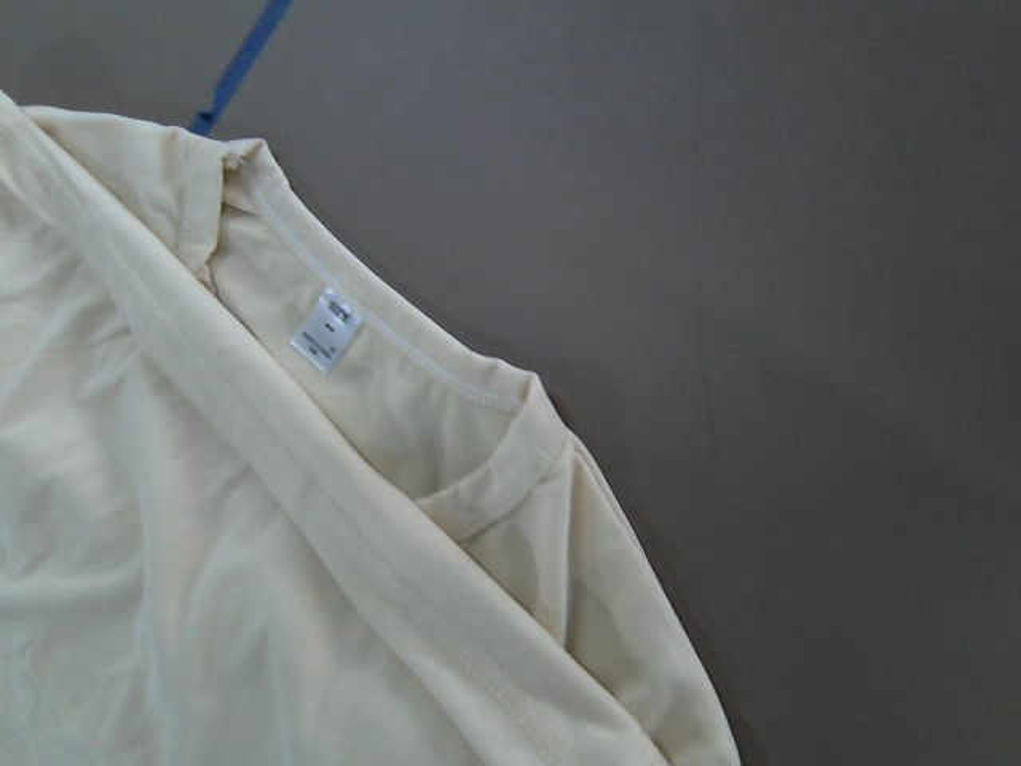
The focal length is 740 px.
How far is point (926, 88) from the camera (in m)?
0.212
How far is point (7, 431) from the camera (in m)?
0.317
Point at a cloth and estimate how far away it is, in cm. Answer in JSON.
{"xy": [275, 559], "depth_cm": 27.2}
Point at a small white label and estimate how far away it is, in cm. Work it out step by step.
Pixel: (331, 326)
Edges: (308, 358), (345, 304)
Apparent size = sqrt((345 - 308)^2 + (358 - 304)^2) = 65 px
Actual size: about 2.5 cm
Distance from the camera = focal length * actual size / apparent size = 740 * 2.5 / 65 = 28.5 cm
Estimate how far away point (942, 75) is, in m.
0.210
